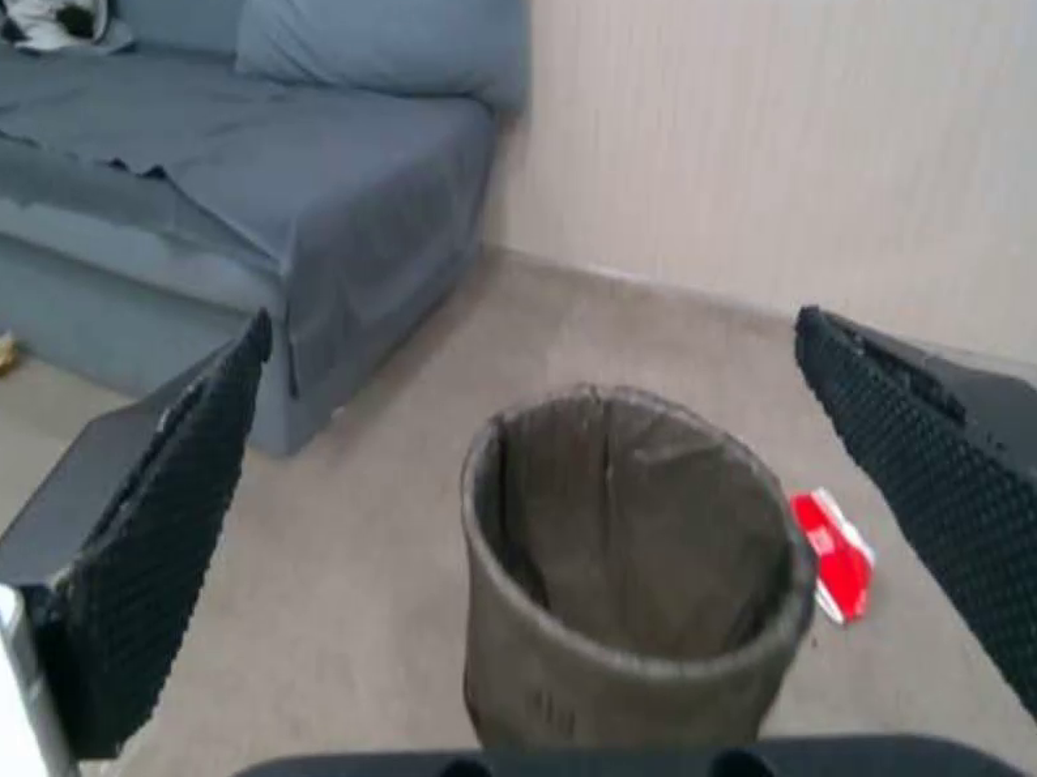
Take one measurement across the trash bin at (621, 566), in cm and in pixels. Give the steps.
Real size ≈ 25.0 cm
Edges: (469, 566), (815, 566)
Apparent size = 815 - 469 = 346 px
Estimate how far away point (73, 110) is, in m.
1.097
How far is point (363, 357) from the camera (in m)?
1.058
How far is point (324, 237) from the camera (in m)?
0.864
